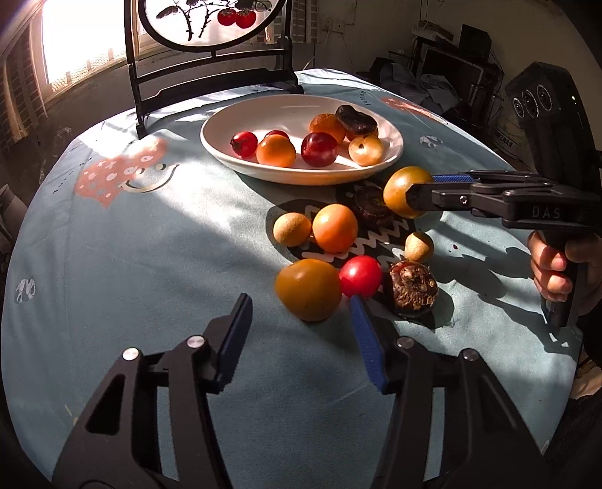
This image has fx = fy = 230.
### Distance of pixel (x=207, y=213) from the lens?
19.5 centimeters.

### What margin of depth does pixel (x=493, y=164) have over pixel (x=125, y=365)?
27.2 centimeters.

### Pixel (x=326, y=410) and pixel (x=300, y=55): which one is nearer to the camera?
Pixel (x=326, y=410).

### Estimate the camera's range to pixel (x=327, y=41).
92.7 centimeters.

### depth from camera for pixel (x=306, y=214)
20.3 centimeters.

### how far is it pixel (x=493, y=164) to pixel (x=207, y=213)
50.3 centimeters.

